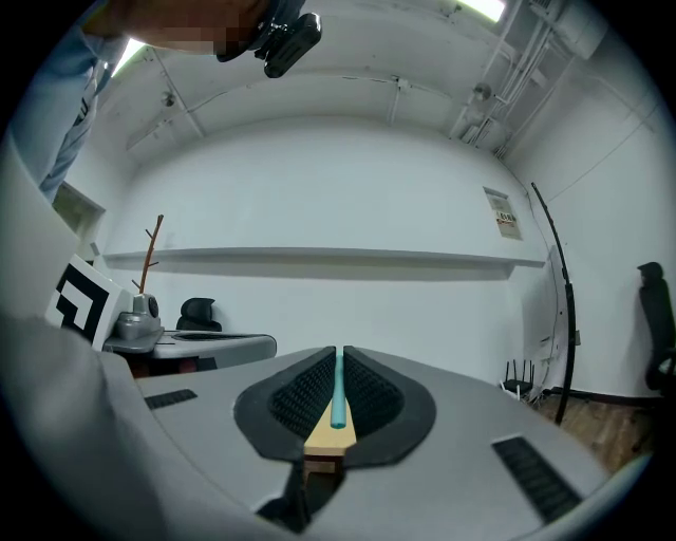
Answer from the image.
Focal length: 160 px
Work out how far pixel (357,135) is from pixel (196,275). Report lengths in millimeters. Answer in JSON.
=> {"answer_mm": 1883}
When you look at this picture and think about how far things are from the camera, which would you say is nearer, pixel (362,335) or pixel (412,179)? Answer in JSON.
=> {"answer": "pixel (362,335)"}
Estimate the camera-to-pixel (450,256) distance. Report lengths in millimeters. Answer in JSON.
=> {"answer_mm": 1017}
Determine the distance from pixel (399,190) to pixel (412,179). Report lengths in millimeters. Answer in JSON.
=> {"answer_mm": 206}
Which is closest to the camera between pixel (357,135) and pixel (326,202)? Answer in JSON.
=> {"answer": "pixel (326,202)"}
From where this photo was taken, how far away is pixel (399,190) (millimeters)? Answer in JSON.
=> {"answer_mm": 1091}
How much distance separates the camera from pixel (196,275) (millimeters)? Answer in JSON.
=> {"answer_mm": 1020}
